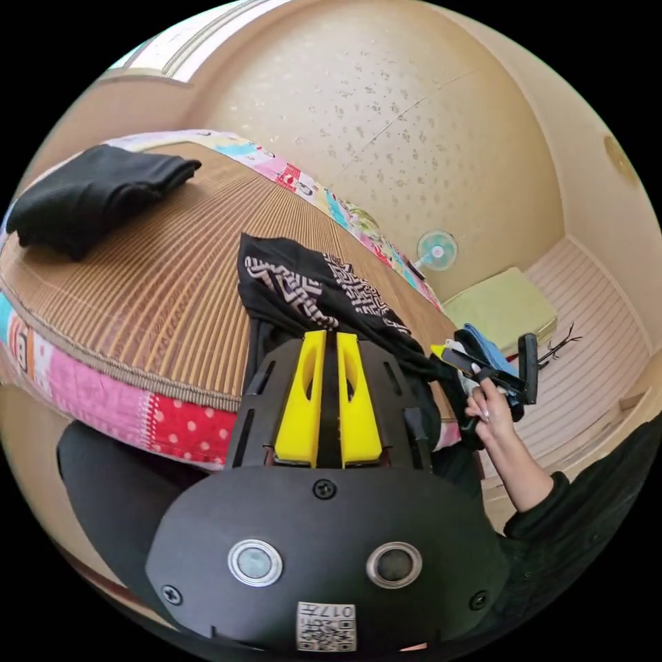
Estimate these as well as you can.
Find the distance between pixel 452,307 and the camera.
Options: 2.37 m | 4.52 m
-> 2.37 m
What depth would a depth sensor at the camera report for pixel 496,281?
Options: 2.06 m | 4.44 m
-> 2.06 m
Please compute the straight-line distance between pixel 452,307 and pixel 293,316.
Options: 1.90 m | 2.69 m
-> 2.69 m
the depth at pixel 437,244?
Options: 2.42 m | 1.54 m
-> 1.54 m
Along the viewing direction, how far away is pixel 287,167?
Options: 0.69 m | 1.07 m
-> 1.07 m
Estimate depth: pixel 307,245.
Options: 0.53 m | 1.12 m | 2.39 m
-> 0.53 m
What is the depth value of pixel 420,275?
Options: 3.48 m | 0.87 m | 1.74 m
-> 1.74 m
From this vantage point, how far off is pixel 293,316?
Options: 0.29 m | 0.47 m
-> 0.29 m
